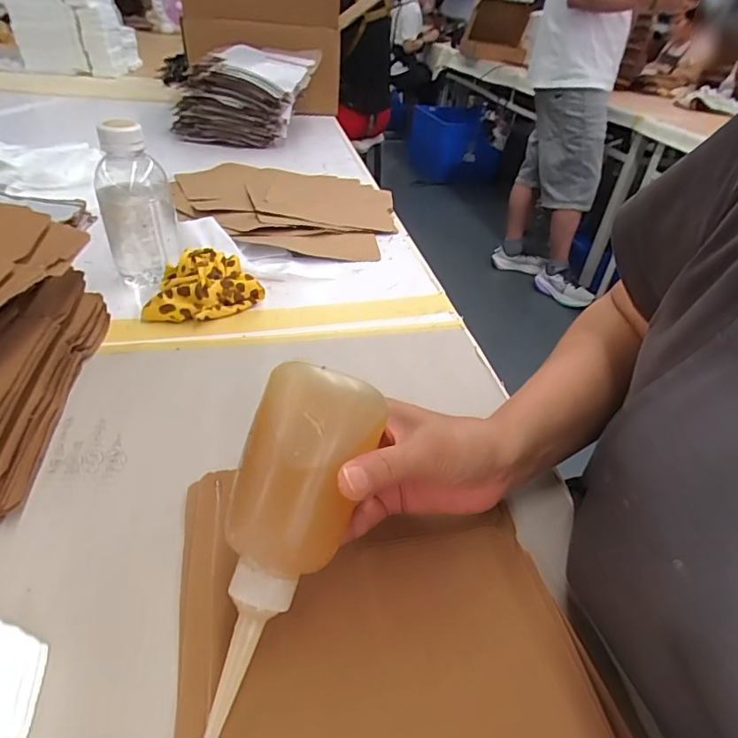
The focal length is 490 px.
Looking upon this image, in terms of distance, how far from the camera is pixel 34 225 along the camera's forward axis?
1.449 feet

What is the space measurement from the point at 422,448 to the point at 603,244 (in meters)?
2.392

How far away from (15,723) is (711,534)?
0.291m

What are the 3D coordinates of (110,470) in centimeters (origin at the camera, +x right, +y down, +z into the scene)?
(-17.8, 7.0, 34.0)

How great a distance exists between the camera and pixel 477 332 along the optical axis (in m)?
2.158

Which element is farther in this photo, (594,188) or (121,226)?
(594,188)

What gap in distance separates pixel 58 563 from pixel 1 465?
7.3cm

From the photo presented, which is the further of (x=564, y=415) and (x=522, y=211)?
(x=522, y=211)

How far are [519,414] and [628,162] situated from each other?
2.149 metres

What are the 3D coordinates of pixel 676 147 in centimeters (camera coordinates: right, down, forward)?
(115.6, -83.3, 186.1)

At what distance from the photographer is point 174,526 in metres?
0.311

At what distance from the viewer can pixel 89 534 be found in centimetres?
29.8

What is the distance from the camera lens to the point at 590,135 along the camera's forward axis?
6.422 feet

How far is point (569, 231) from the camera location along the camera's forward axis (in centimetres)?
222.4

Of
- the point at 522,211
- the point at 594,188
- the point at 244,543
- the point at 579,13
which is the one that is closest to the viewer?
the point at 244,543

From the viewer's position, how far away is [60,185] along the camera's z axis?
74.7 centimetres

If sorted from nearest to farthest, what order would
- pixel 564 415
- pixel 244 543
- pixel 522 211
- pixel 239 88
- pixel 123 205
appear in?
pixel 244 543, pixel 564 415, pixel 123 205, pixel 239 88, pixel 522 211

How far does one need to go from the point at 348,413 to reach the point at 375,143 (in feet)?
8.794

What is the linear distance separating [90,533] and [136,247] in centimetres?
31.2

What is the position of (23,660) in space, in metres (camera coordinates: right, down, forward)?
(-0.158, 0.133, 0.226)

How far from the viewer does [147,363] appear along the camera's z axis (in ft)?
1.426

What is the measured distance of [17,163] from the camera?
0.749 metres
